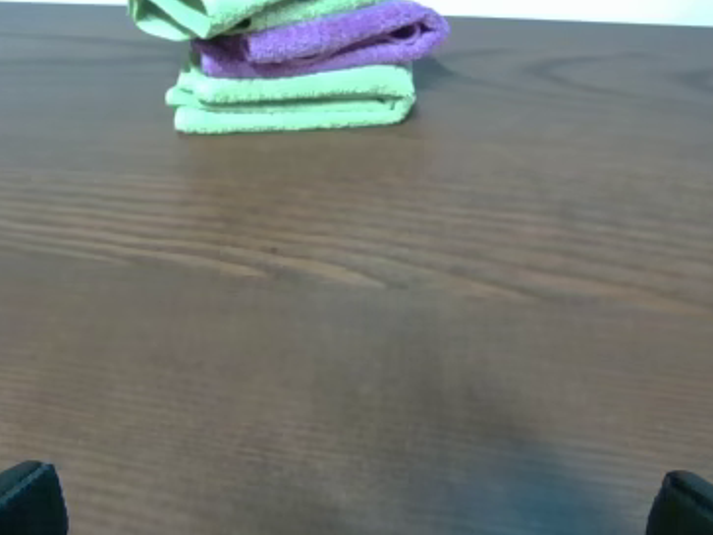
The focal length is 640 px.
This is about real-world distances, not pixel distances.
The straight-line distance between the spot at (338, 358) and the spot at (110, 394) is 10.1 cm.
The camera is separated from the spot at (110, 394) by 27.6 cm.
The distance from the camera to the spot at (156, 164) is 40.6 cm.
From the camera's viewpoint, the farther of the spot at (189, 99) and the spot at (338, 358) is the spot at (189, 99).
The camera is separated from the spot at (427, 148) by 41.4 cm.
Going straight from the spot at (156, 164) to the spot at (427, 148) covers 17.4 cm.
